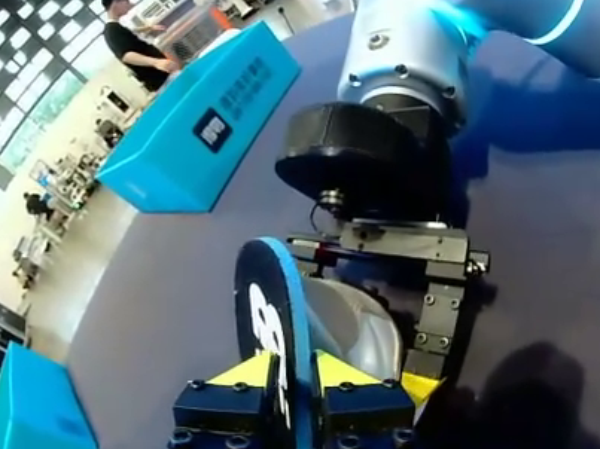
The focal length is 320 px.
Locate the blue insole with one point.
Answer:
[271, 314]

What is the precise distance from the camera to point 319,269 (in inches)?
8.25

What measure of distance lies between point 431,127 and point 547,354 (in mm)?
157

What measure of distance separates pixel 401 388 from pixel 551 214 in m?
0.198

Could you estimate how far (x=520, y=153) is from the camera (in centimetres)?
22.5

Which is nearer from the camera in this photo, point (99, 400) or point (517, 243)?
point (517, 243)

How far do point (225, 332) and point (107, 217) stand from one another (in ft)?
15.052

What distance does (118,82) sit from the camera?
593.1cm

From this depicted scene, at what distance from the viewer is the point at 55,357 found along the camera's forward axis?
269.9 centimetres

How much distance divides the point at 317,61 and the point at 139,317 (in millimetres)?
579

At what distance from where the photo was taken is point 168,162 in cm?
40.3

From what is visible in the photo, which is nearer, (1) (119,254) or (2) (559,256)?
(2) (559,256)

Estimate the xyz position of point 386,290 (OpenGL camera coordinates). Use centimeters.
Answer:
(6.7, -5.1, -23.4)

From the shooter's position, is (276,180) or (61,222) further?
(61,222)

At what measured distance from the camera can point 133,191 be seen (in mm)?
526

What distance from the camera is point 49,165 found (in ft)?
16.256

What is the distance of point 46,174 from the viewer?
488.7 cm

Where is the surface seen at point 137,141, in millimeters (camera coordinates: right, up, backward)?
(-365, 189, -628)
